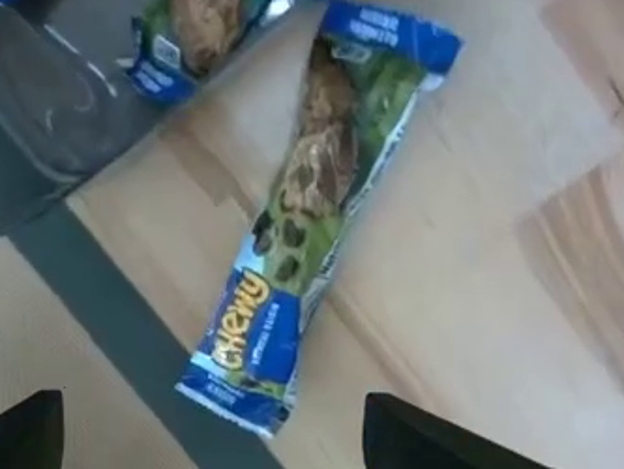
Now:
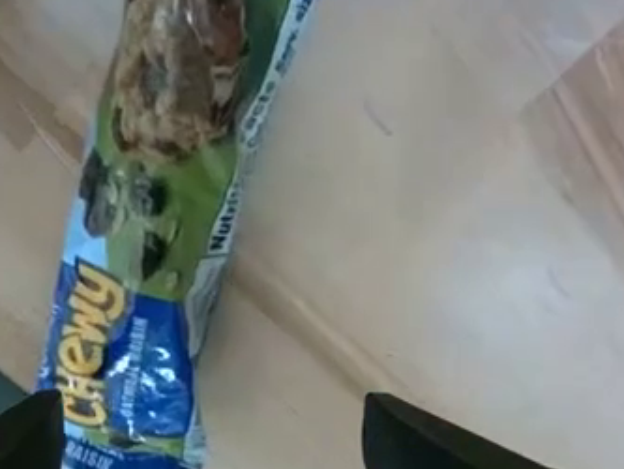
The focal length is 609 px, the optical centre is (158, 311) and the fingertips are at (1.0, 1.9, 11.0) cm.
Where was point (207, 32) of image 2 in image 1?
[337, 159]
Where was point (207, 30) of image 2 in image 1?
[337, 158]
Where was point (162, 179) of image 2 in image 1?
[302, 228]
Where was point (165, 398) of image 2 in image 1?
[280, 356]
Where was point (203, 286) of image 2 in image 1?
[312, 293]
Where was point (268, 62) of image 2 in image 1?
[367, 178]
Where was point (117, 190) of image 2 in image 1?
[275, 232]
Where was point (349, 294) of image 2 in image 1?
[395, 317]
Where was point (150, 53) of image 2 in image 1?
[307, 164]
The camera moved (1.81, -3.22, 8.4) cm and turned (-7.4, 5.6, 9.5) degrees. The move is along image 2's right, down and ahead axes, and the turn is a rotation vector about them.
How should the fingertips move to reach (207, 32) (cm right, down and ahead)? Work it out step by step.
Same point in image 1: (337, 159)
Lens distortion: small
With the camera's turn undone = (337, 159) rotated by (7.4, -5.6, -9.5) degrees = (246, 53)
Parallax in x = 246 − 207 = 39 px
Pixels from centre = 246 − 158 = 88 px
Depth = (focal length × move right − pixels from centre × move ahead) ÷ parallax = (609 × 1.81 − 88 × 8.4) ÷ 39 = (1102.29 − 739.2) ÷ 39 = 363.09 ÷ 39 = 9.3 cm
Right of the camera = (x − centre x) × depth ÷ focal length = (207 − 158) × 9.3 ÷ 609 = 0.7 cm
Down from the camera = (y − centre y) × depth ÷ focal length = (32 − 311) × 9.3 ÷ 609 = -4.3 cm
Offset = (right, down, depth) − fingertips = (0.7, -4.3, 9.3) − (1.0, 1.9, 11.0) = (-0.3, -6.2, -1.7) cm
Between the fingers? no
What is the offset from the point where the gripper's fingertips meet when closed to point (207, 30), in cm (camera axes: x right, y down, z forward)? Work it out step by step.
Same point in image 1: (337, 158)
Lens distortion: small
With the camera's turn undone = (337, 158) rotated by (7.4, -5.6, -9.5) degrees = (246, 52)
Parallax in x = 246 − 207 = 39 px
Pixels from centre = 246 − 158 = 88 px
Depth = (focal length × move right − pixels from centre × move ahead) ÷ parallax = (609 × 1.81 − 88 × 8.4) ÷ 39 = (1102.29 − 739.2) ÷ 39 = 363.09 ÷ 39 = 9.3 cm
Right of the camera = (x − centre x) × depth ÷ focal length = (207 − 158) × 9.3 ÷ 609 = 0.7 cm
Down from the camera = (y − centre y) × depth ÷ focal length = (30 − 311) × 9.3 ÷ 609 = -4.3 cm
Offset = (right, down, depth) − fingertips = (0.7, -4.3, 9.3) − (1.0, 1.9, 11.0) = (-0.3, -6.2, -1.7) cm
Between the fingers? no
